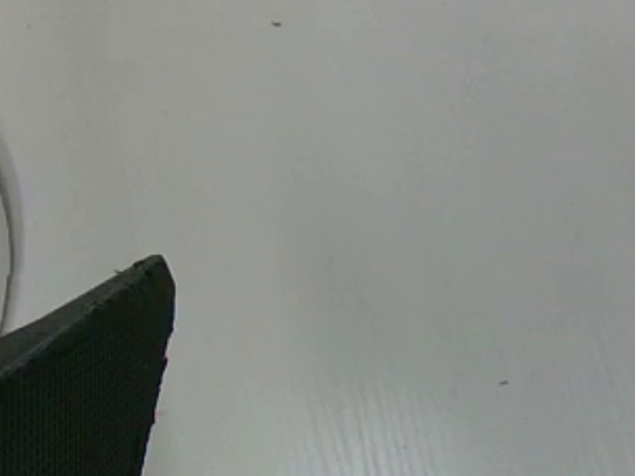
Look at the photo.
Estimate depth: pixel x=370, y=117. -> 384 mm
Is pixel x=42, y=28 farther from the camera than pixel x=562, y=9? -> yes
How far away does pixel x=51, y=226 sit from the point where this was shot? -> 444 mm
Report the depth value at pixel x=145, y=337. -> 141 mm
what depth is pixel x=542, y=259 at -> 344 mm
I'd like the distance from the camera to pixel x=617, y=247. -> 332 mm
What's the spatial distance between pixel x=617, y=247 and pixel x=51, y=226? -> 286 mm
